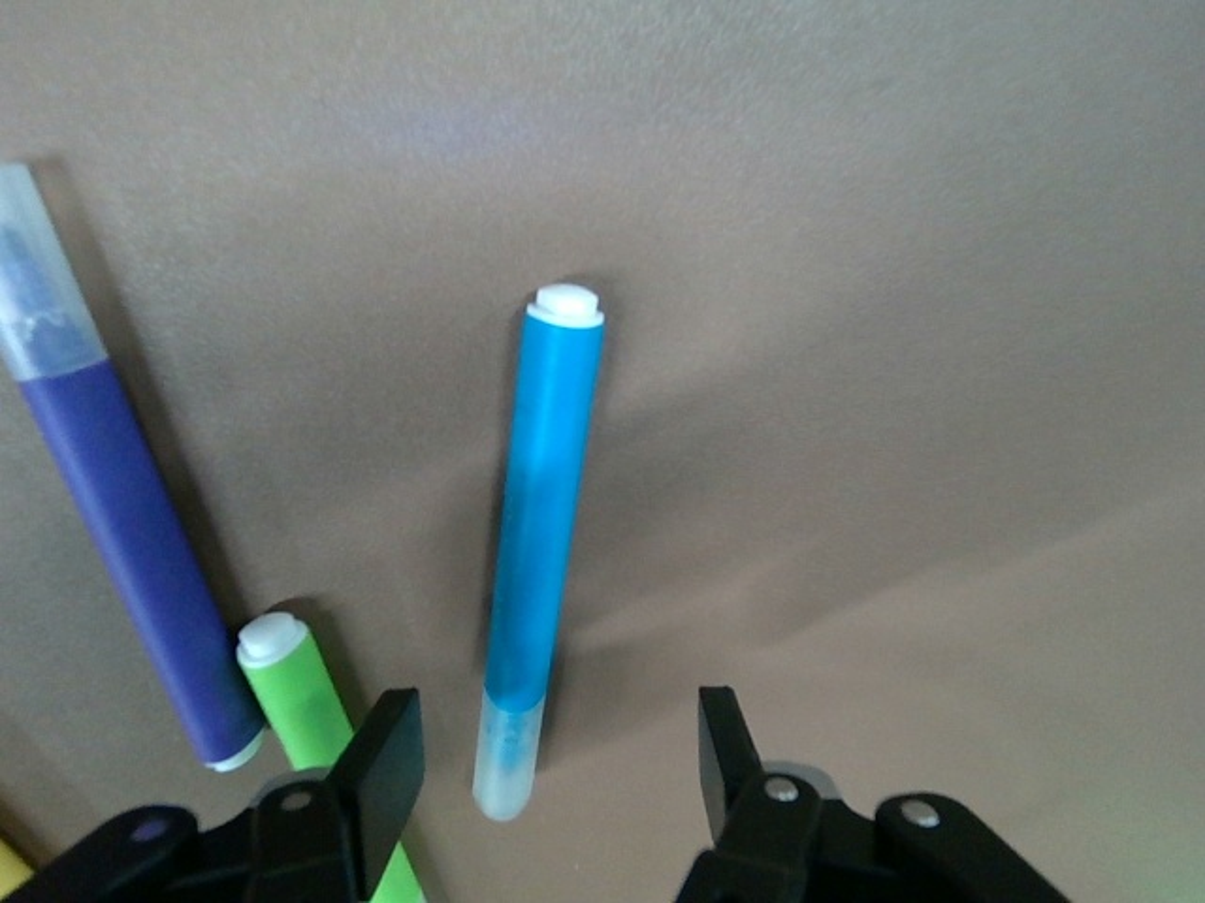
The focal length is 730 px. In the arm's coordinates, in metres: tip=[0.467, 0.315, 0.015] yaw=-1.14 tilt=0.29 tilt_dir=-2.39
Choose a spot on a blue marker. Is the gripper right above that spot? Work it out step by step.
Blue marker: at (562, 324)
Spot straight below the gripper: (555, 675)
Gap right in the picture: about 0.004 m
Gap up in the picture: about 0.087 m
Picture right, in the arm's axes = (cos(yaw), sin(yaw)) = (cos(-1.14), sin(-1.14)) = (0.418, -0.909)
Picture up, in the arm's axes = (-sin(yaw), cos(yaw)) = (0.909, 0.418)
Move = gap right * picture right + gap up * picture up = 0.004 * (0.418, -0.909) + 0.087 * (0.909, 0.418) = (0.081, 0.033) m
Target = tip + move = (0.467, 0.315) + (0.081, 0.033) = (0.548, 0.348) m
Distance to move = sqrt(0.081^2 + 0.033^2) = 0.087 m
Lined up (within 0.02 m)? 0.087 >= 0.02, so no
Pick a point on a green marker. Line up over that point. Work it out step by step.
Green marker: at (287, 672)
Spot straight below the gripper: (555, 675)
Gap right in the picture: about -0.059 m
Gap up in the picture: about 0.012 m
Picture right, in the arm's axes = (cos(yaw), sin(yaw)) = (cos(-1.14), sin(-1.14)) = (0.418, -0.909)
Picture up, in the arm's axes = (-sin(yaw), cos(yaw)) = (0.909, 0.418)
Move = gap right * picture right + gap up * picture up = -0.059 * (0.418, -0.909) + 0.012 * (0.909, 0.418) = (-0.014, 0.059) m
Target = tip + move = (0.467, 0.315) + (-0.014, 0.059) = (0.453, 0.374) m
Distance to move = sqrt((-0.014)^2 + 0.059^2) = 0.061 m
Lined up to begin with (within 0.02 m)? 0.061 >= 0.02, so no
